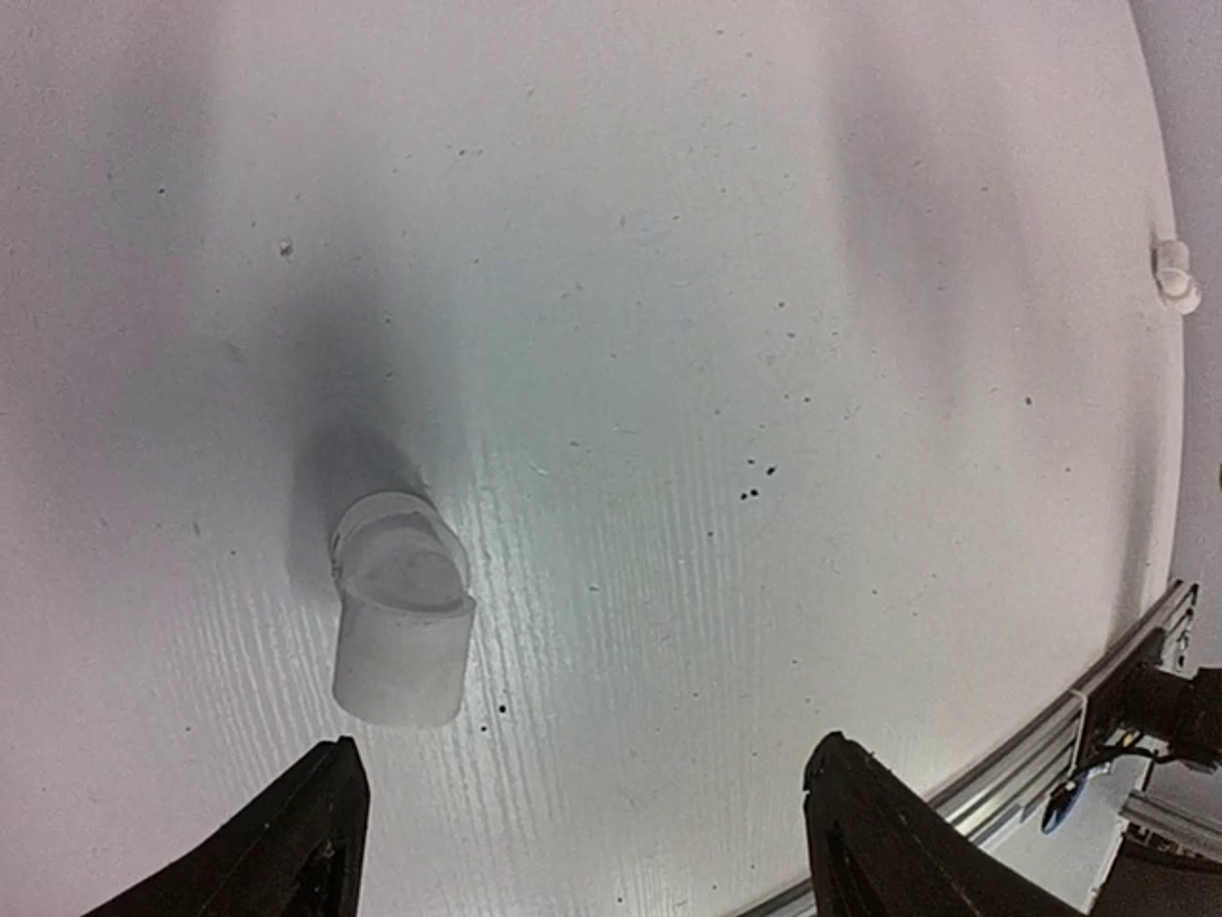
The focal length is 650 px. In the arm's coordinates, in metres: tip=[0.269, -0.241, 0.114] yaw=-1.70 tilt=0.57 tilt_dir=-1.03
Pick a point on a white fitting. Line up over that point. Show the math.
White fitting: pixel (401, 564)
Spot straight below the gripper: (480, 639)
Offset right in the picture ≈ -0.017 m
Offset up in the picture ≈ 0.020 m
Picture right, in the arm's axes = (cos(yaw), sin(yaw)) = (cos(-1.70), sin(-1.70)) = (-0.129, -0.992)
Picture up, in the arm's axes = (-sin(yaw), cos(yaw)) = (0.992, -0.129)
Move = offset right · picture right + offset up · picture up = -0.017 · (-0.129, -0.992) + 0.020 · (0.992, -0.129) = (0.022, 0.014) m
Target = tip + move = (0.269, -0.241) + (0.022, 0.014) = (0.291, -0.227) m
Length of the move = √(0.022² + 0.014²) = 0.026 m
Lined up to begin with (within 0.02 m)? 0.026 ≥ 0.02, so no
